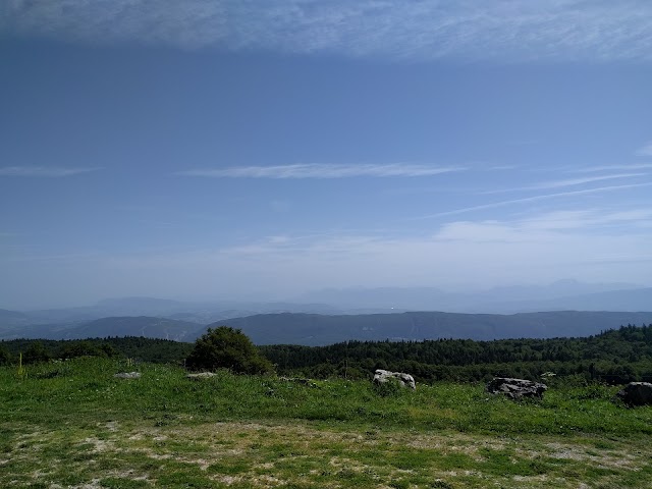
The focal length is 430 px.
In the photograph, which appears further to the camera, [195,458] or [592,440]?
[592,440]

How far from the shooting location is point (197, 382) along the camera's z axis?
81.8 feet

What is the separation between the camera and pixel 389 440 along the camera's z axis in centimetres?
1596

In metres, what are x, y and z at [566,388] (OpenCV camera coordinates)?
(14.19, 8.49, 25.30)

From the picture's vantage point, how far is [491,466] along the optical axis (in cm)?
1322

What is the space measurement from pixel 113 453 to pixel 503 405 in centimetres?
1752

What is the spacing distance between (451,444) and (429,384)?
1371 centimetres

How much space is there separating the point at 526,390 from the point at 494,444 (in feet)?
31.5

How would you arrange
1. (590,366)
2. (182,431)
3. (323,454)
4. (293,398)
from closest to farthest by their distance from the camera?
(323,454)
(182,431)
(293,398)
(590,366)

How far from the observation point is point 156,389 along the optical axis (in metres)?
24.0

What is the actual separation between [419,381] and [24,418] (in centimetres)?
2407

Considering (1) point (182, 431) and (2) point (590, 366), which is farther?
(2) point (590, 366)

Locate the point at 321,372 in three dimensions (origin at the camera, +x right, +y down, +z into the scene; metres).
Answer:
(-0.78, 21.72, 72.94)

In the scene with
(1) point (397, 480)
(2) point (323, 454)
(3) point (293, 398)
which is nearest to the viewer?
(1) point (397, 480)

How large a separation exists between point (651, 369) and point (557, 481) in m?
58.7

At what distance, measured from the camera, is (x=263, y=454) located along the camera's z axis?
14148mm

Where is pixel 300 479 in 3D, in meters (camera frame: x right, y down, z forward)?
(-0.72, 6.51, 11.90)

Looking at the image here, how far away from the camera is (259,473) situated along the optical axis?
1239 centimetres

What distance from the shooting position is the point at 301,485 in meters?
11.5

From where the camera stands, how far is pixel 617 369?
65.1 m

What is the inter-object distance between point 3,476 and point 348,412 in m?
13.2

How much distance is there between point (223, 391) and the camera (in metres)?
23.5

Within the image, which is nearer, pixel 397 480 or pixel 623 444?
pixel 397 480
